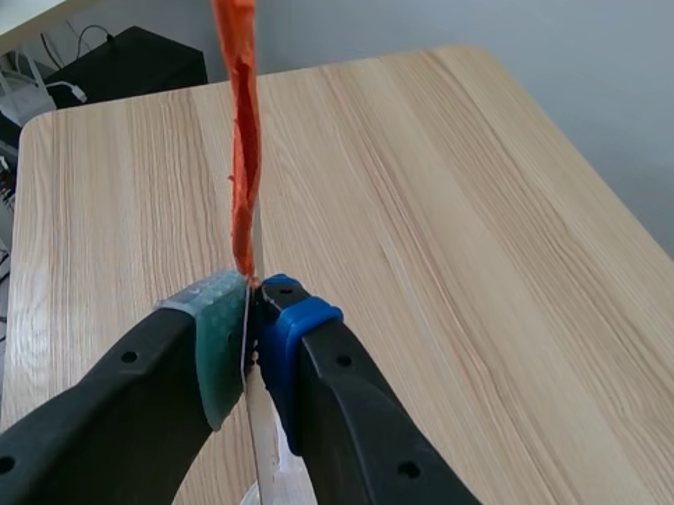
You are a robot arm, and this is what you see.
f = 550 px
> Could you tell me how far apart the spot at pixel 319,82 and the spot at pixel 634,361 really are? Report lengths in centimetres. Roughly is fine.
roughly 47 cm
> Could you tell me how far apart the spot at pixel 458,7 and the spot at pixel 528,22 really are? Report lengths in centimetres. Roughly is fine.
roughly 16 cm
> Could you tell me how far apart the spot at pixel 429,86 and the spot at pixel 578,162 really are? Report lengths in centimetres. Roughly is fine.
roughly 20 cm
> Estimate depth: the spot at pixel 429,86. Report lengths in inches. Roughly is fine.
Its depth is about 28 in.
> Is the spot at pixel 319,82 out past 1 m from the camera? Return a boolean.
false
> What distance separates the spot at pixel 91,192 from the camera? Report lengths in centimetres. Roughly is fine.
Somewhere near 56 cm.
